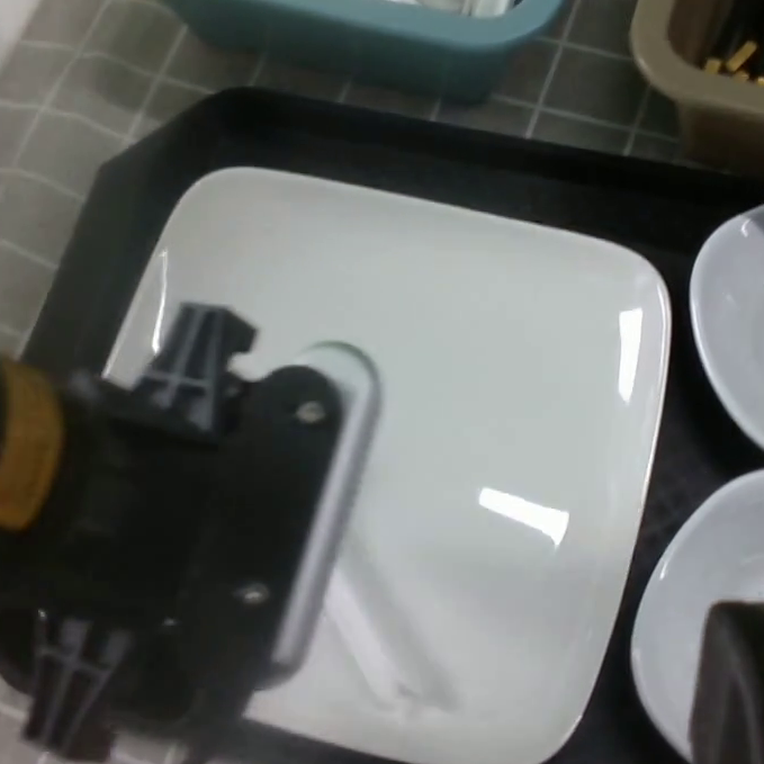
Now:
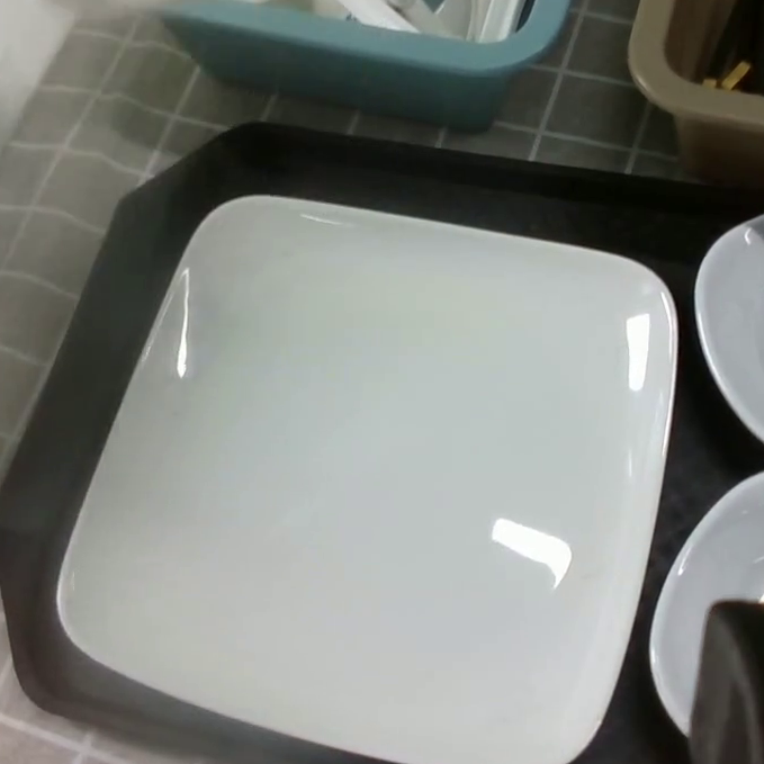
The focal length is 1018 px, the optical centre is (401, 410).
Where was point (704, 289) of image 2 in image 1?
[700, 281]
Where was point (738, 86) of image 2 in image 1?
[744, 66]
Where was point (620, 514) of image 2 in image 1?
[606, 510]
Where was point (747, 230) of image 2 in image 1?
[745, 221]
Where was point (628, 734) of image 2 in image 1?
[605, 728]
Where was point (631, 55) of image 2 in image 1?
[633, 36]
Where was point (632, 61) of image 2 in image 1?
[635, 42]
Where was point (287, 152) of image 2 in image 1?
[276, 120]
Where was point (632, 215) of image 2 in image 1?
[630, 199]
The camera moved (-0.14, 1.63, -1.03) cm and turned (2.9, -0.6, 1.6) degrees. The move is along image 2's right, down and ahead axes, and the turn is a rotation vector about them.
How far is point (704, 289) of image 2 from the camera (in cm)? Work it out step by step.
Same point in image 1: (700, 281)
Lens distortion: small
With the camera's turn undone = (700, 281) rotated by (-2.9, 0.6, -1.6) degrees = (707, 324)
Shift in y = 324 - 289 = 35 px
Pixels from centre = 324 - 410 = -86 px
Depth = (focal length × move down - pixels from centre × move ahead) / shift = (1018 × 1.63 - (-86) × (-1.03)) / 35 = (1659.34 - 88.58) / 35 = 1570.76 / 35 = 44.9 cm
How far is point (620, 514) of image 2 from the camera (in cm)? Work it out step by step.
Same point in image 1: (606, 510)
Lens distortion: small
With the camera's turn undone = (606, 510) rotated by (-2.9, 0.6, -1.6) degrees = (622, 557)
Shift in y = 557 - 514 = 43 px
Pixels from centre = 557 - 410 = 147 px
Depth = (focal length × move down - pixels from centre × move ahead) / shift = (1018 × 1.63 - 147 × (-1.03)) / 43 = (1659.34 - (-151.41)) / 43 = 1810.75 / 43 = 42.1 cm
